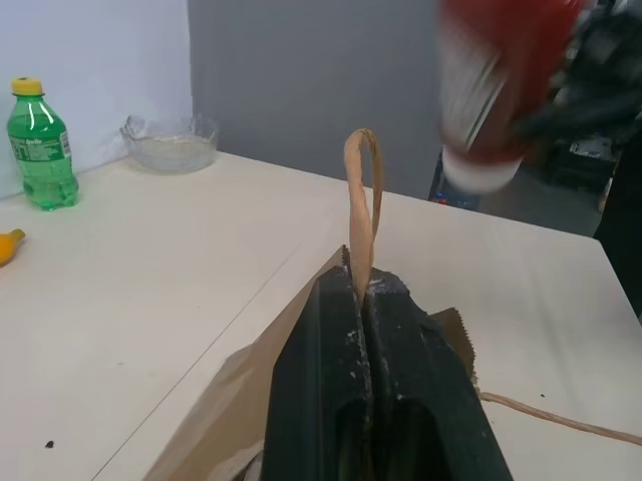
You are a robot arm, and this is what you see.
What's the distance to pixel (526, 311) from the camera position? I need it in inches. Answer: 17.2 in
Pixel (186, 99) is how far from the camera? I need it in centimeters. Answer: 81.5 cm
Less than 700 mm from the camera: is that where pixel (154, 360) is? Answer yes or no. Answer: yes
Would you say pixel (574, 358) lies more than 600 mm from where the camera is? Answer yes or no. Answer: no
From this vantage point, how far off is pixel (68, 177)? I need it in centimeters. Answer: 54.0 cm
